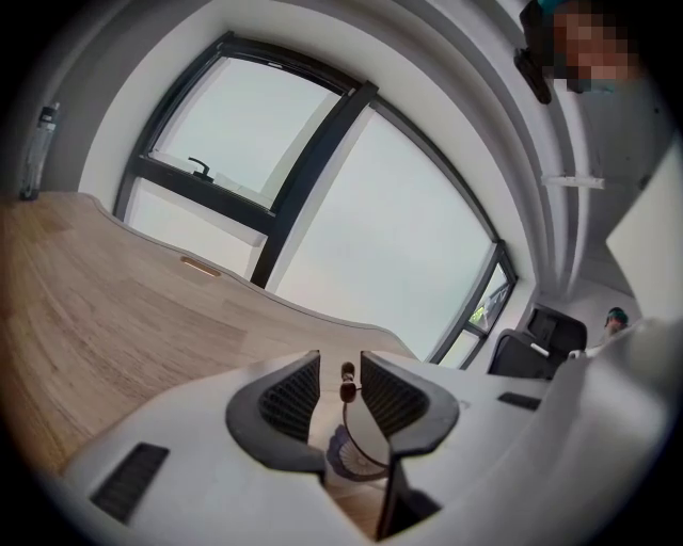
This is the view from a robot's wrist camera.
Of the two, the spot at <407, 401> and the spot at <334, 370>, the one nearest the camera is the spot at <407, 401>.
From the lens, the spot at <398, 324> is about 1137 millimeters away.
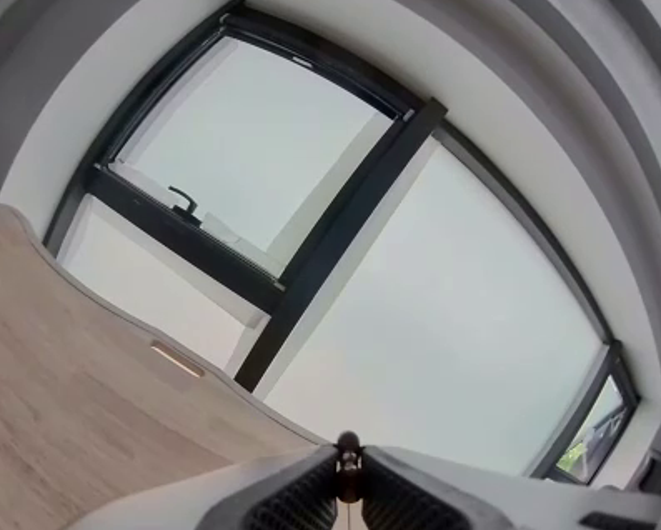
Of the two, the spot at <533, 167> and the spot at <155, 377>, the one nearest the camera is the spot at <155, 377>.
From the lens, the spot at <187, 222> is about 799 millimeters away.
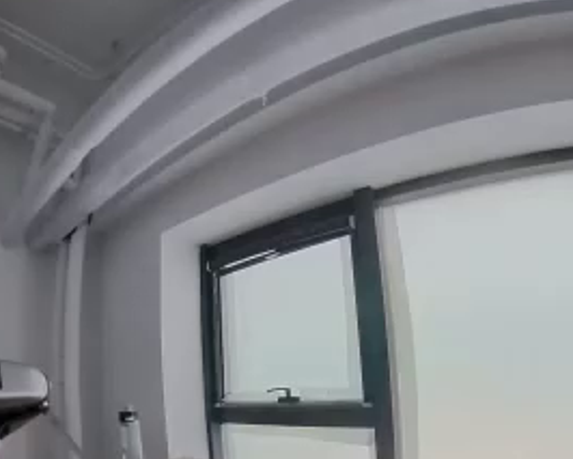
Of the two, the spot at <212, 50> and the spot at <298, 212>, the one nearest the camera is the spot at <212, 50>.
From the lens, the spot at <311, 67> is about 1079 millimeters away.
